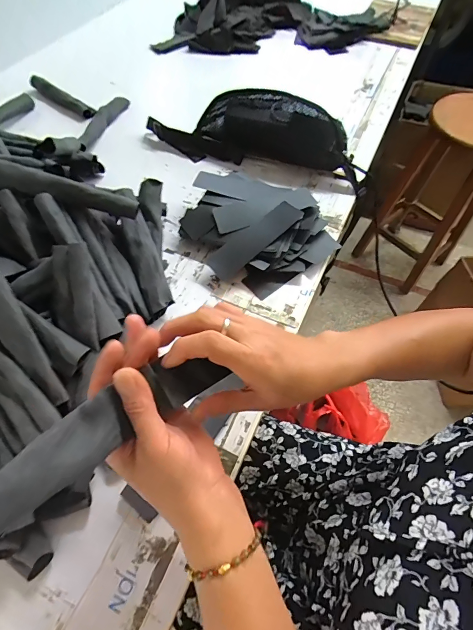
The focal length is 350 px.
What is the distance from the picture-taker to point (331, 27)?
892mm

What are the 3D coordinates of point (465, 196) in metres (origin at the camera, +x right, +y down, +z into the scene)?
(0.728, -0.378, 1.112)

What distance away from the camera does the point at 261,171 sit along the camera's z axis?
64.9cm

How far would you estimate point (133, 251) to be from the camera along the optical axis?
1.512 feet

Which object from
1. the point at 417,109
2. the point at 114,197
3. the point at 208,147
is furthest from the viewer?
the point at 417,109

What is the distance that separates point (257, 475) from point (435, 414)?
84.8 centimetres

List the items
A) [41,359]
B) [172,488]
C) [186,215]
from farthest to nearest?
[186,215] > [41,359] > [172,488]

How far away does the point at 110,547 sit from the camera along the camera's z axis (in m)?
0.326

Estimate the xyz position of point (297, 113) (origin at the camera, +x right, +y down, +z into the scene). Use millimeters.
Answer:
(104, -344, 595)

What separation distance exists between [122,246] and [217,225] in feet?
0.448

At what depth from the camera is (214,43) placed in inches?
36.50

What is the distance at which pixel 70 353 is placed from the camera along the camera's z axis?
355 millimetres

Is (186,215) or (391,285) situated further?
(391,285)

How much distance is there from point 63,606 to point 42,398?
179 mm

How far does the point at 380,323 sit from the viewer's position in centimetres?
36.7

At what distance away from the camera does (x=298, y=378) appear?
0.927 feet

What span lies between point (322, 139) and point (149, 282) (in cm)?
39.6

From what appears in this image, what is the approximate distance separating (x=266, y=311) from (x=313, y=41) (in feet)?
2.770

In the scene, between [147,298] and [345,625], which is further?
[147,298]

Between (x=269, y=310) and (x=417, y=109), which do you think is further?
(x=417, y=109)

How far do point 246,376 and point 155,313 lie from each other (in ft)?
0.685

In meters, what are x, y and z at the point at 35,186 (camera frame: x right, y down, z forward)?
(-0.238, -0.153, 0.414)

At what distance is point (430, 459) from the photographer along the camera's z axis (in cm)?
29.3
